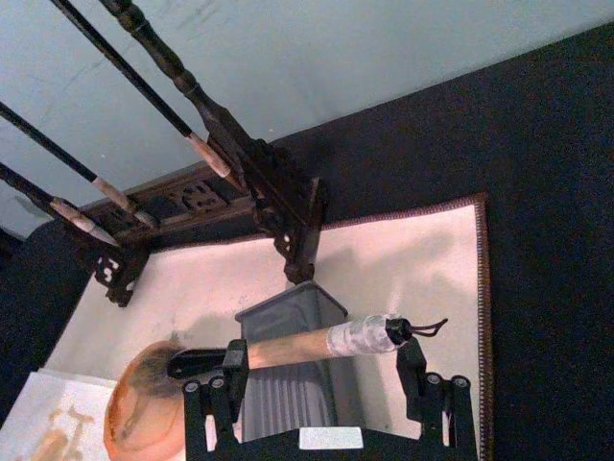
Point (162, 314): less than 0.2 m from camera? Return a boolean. False
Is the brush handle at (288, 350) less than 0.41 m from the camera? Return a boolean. True
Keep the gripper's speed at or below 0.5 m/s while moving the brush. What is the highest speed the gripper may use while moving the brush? The gripper may move at no more than 0.5 m/s.
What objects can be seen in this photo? Brushes, a dark wooden rack, a grey ridged container, an orange dish, a pale mat, stained white paper, a wall and a gripper
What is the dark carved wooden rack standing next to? The pale wall
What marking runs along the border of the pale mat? The mat has a dark brown stitched edging.
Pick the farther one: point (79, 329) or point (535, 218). Farther: point (79, 329)
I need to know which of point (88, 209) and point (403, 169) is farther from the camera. It's point (88, 209).
